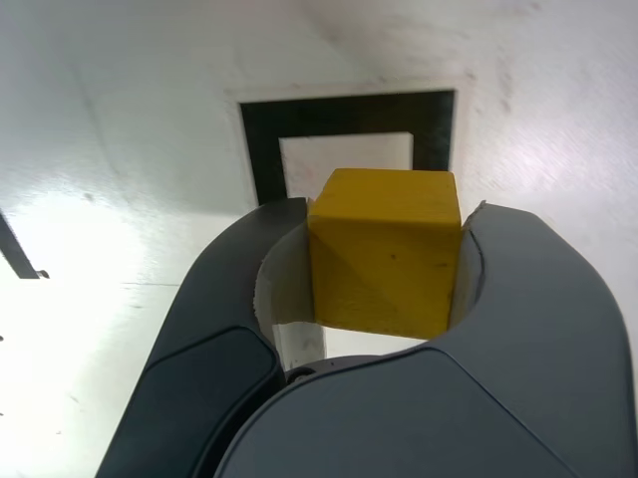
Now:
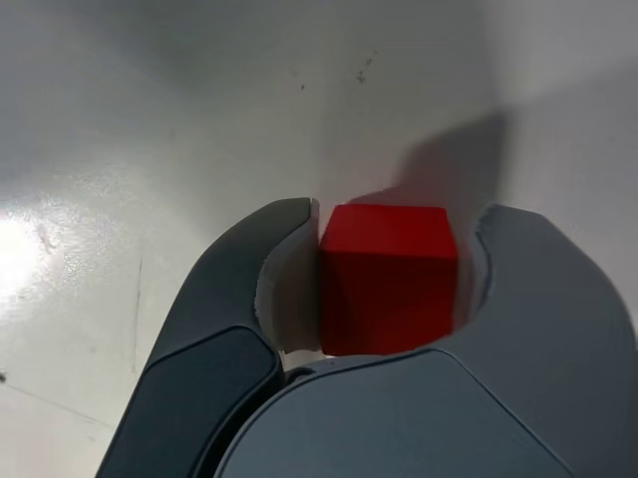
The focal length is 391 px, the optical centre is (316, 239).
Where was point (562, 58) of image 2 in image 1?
out of view
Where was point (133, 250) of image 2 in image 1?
[58, 51]
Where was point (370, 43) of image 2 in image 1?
out of view
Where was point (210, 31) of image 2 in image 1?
out of view
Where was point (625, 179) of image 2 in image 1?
out of view
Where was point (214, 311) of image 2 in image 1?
on the gripper
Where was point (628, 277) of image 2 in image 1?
out of view
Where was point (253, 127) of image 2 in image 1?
out of view
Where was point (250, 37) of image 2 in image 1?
out of view
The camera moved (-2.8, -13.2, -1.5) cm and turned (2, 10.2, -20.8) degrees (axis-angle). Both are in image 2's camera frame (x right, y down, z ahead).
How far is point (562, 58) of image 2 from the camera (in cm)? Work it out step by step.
Same point in image 1: out of view, so can't triangulate
Depth ≈ 11.7 cm
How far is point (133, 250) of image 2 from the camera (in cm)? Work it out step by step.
Same point in image 1: (58, 51)
Lens distortion: small
Without the rotation = (58, 51) rotated by (-2, -10.2, 20.8) degrees = (49, -56)
Disparity in y = -56 − 250 = -306 px
Pixels from centre = -56 − 239 = -295 px
Depth = (focal length × move down − pixels from centre × move ahead) / disparity = (391 × (-13.2) − (-295) × (-1.5)) / (-306) = (-5161.2 − 442.5) / (-306) = -5603.7 / (-306) = 18.3 cm
